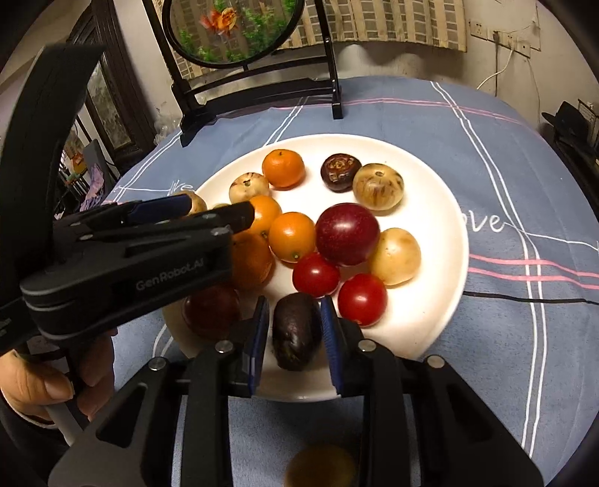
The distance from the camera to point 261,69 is 35 cm.
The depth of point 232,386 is 6 cm.
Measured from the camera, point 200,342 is 13 cm away.
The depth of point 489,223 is 15 cm.
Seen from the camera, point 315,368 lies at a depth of 12 cm.
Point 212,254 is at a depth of 8 cm.
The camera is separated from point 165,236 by 7 cm.
